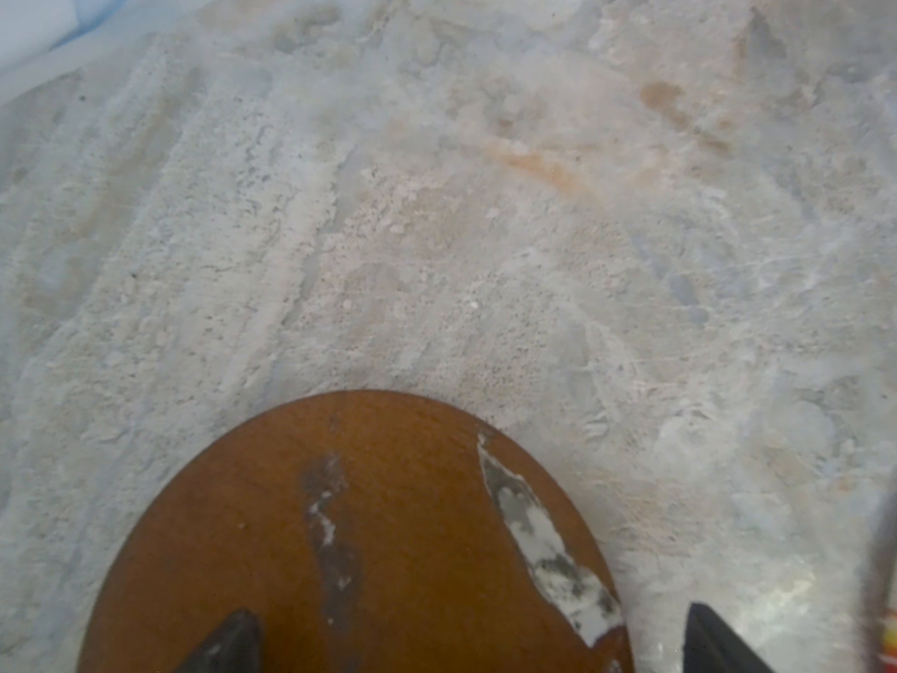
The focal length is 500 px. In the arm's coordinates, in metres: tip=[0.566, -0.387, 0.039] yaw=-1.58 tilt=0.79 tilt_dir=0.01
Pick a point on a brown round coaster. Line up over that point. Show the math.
Brown round coaster: at (346, 549)
Going straight down, the gripper lands at: (464, 629)
Offset right in the picture ~ -0.021 m
Offset up in the picture ~ 0.014 m
Picture right, in the arm's axes = (cos(yaw), sin(yaw)) = (cos(-1.58), sin(-1.58)) = (-0.009, -1.000)
Picture up, in the arm's axes = (-sin(yaw), cos(yaw)) = (1.000, -0.009)
Move = offset right * picture right + offset up * picture up = -0.021 * (-0.009, -1.000) + 0.014 * (1.000, -0.009) = (0.014, 0.021) m
New position = tip + move = (0.566, -0.387) + (0.014, 0.021) = (0.580, -0.366) m
Distance to move = sqrt(0.014**2 + 0.021**2) = 0.025 m
Already lined up (within 0.02 m)? 0.025 >= 0.02, so no
